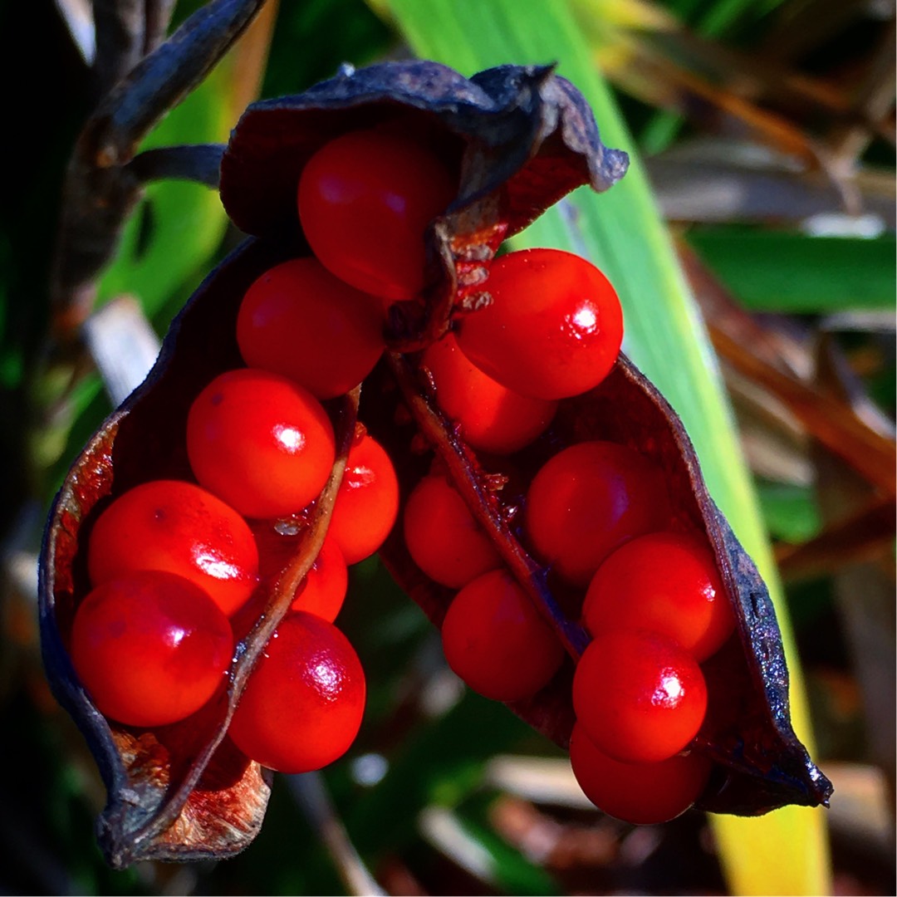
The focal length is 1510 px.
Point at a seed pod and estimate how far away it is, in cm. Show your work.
Pixel: (148, 444)
Edge pixels: (239, 848), (492, 73)
Apparent size = sqrt((492 - 239)**2 + (848 - 73)**2) = 815 px
Actual size ~ 4.7 cm
Depth = focal length * actual size / apparent size = 1510 * 4.7 / 815 = 8.7 cm
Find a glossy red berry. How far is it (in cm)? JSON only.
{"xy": [373, 210], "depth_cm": 8.1}
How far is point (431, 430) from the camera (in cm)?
9.7
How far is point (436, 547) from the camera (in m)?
0.096
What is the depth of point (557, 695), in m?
0.096
